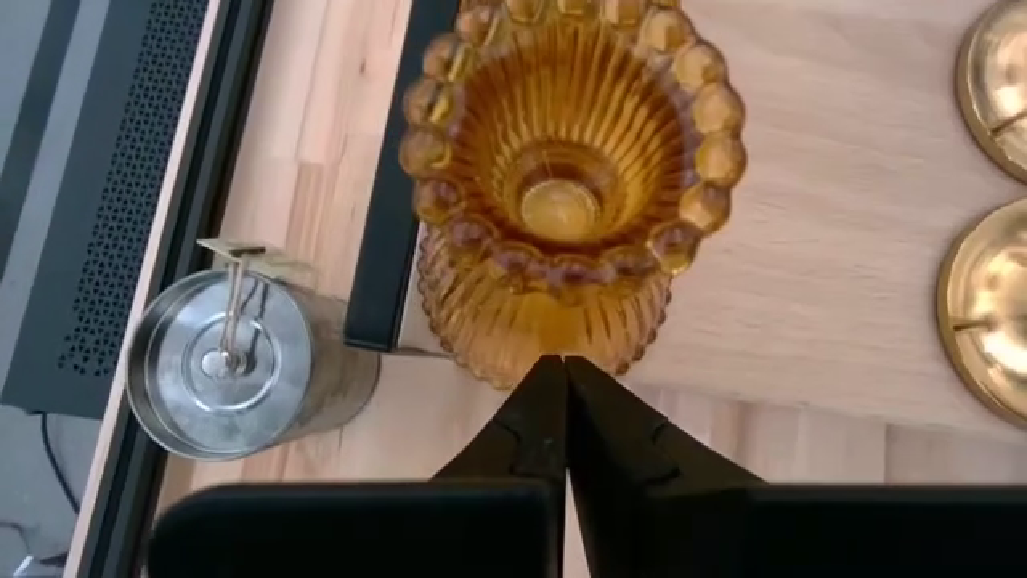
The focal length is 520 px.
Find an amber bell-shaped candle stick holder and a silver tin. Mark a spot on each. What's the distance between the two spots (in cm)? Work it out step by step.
Amber bell-shaped candle stick holder: pixel (572, 153), depth ≈ 9.8 cm
Silver tin: pixel (215, 415), depth ≈ 20.4 cm
Offset across the image ≈ 14.9 cm
Depth offset = 20.4 - 9.8 = 10.6 cm
Distance = sqrt(offset across the image^2 + depth offset^2) = sqrt(14.9^2 + 10.6^2) = 18.3 cm
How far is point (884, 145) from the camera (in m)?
0.15
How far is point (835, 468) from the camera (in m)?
0.28
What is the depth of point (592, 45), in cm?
8.5
